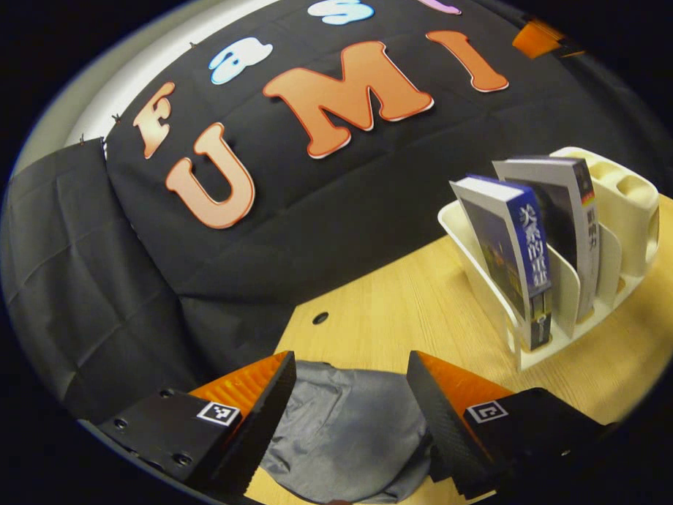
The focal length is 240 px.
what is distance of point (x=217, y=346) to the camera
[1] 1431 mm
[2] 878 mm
2
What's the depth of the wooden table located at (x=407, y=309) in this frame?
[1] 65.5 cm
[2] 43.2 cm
2
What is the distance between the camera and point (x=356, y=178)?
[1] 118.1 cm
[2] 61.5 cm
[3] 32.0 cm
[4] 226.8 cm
2
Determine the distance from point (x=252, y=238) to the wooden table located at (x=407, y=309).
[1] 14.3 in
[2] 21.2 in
2
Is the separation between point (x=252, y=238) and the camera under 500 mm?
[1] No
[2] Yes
1
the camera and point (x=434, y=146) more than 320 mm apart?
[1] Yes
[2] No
1
